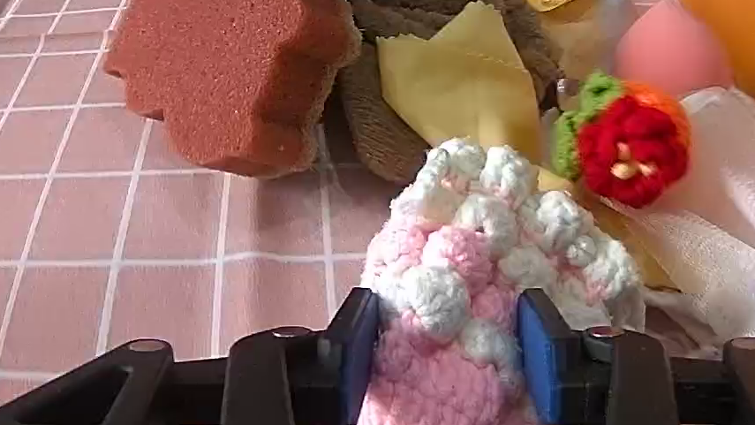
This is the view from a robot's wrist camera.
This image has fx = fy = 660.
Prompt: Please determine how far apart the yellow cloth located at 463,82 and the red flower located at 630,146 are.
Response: 6.5 centimeters.

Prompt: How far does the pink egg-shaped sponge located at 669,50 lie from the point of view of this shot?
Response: 25.4 centimeters.

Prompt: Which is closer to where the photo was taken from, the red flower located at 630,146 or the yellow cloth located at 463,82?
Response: The red flower.

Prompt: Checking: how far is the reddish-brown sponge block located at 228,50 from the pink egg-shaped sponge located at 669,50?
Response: 16.8 centimeters.

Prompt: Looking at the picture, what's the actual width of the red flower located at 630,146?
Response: 3.4 centimeters.

